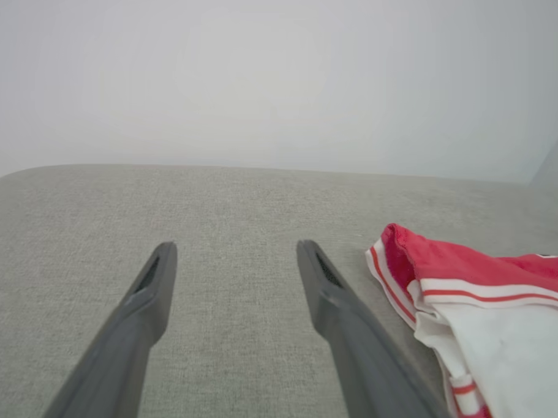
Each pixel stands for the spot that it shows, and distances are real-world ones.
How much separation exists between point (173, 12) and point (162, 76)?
100mm

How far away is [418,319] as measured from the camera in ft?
0.666

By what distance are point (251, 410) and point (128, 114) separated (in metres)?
0.518

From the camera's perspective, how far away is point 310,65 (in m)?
0.525

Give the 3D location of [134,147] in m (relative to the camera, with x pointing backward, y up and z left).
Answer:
(-0.551, 0.120, 0.277)

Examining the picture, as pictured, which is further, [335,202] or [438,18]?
[438,18]

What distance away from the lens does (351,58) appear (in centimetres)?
52.9

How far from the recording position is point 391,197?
0.380 metres

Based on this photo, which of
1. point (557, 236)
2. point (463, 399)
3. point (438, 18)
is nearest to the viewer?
point (463, 399)

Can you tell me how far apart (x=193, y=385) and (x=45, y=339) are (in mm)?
103

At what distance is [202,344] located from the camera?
19.1 cm

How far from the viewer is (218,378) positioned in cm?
17.7

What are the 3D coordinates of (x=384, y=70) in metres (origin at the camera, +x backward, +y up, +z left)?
(-0.552, 0.245, -0.185)

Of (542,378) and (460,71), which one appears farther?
(460,71)

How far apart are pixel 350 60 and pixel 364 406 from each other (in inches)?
22.13

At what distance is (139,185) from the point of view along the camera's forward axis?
350 millimetres

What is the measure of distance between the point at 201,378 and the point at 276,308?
7.0cm

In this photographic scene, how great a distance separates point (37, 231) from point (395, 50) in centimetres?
58.8

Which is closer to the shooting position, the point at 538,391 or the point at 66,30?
the point at 538,391

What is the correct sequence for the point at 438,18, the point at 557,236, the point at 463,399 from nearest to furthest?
1. the point at 463,399
2. the point at 557,236
3. the point at 438,18

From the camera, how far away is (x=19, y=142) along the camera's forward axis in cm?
50.7

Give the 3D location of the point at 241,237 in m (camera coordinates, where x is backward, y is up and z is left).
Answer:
(-0.281, -0.026, 0.035)

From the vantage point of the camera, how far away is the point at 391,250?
0.240 meters
